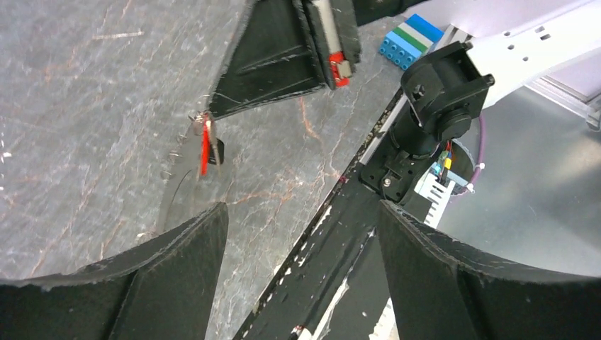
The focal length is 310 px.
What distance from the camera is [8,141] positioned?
13.94 inches

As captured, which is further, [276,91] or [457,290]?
[276,91]

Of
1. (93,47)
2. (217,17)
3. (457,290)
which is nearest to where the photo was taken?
(457,290)

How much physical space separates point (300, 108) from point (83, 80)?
29.3cm

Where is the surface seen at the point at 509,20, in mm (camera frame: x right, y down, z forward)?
(357, -262, 530)

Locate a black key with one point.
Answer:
(220, 147)

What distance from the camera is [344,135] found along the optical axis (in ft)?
1.417

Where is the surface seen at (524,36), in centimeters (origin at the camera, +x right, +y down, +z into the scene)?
(22.1, -13.6, 30.7)

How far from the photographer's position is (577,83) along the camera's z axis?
0.536 m

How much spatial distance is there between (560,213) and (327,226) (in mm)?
339

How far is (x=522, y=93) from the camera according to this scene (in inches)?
20.85

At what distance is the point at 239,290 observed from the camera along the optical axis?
322 mm

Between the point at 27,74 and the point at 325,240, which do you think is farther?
the point at 27,74

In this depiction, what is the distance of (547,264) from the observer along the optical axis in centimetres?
38.8

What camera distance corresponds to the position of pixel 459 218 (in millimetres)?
399

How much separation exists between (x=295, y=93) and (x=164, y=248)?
13.6 cm

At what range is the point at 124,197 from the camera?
1.135ft

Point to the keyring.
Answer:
[185, 190]

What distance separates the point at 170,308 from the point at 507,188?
477 mm
